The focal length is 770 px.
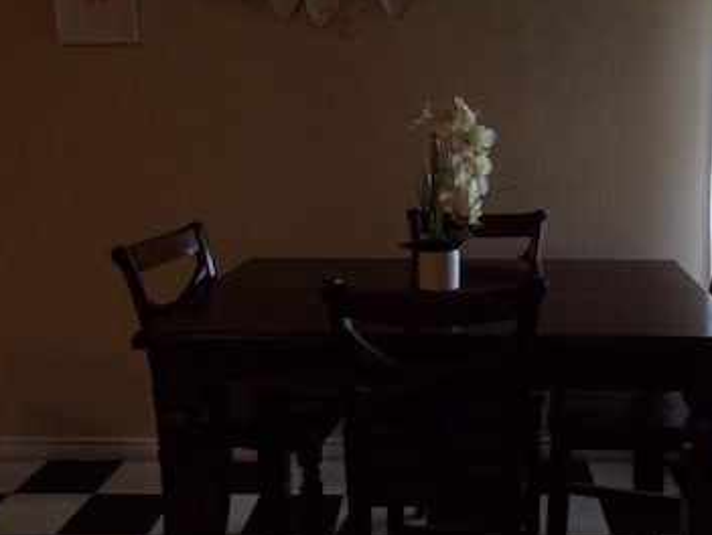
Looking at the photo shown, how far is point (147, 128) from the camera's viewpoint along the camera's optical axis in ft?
9.22

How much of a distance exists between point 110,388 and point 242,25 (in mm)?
1411

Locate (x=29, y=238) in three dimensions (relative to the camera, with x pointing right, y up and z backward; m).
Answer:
(-1.15, 0.12, -2.96)

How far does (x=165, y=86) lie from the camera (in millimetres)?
2766

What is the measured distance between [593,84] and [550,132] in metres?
0.22

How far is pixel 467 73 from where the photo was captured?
2581 mm

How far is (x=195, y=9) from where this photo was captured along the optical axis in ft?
8.84

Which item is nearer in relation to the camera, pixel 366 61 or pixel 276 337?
pixel 276 337

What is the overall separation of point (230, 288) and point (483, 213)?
92cm

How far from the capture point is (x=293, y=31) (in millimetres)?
2654

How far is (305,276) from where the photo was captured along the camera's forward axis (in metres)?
2.14

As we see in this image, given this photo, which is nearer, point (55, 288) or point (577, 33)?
point (577, 33)

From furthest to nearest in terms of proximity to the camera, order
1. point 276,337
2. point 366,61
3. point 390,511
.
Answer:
point 366,61 > point 390,511 > point 276,337

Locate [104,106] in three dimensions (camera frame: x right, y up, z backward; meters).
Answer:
(-0.87, 0.57, -2.82)

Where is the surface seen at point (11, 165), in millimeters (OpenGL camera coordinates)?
(-1204, 373, -2913)

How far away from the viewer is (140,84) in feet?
9.11

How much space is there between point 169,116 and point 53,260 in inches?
26.8

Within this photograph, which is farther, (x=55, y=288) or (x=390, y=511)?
(x=55, y=288)

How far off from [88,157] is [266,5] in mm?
836

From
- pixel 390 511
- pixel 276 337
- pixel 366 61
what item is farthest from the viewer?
pixel 366 61

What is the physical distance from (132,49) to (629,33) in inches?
67.5

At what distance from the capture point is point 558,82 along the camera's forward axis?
253cm

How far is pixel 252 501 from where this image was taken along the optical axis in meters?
2.71
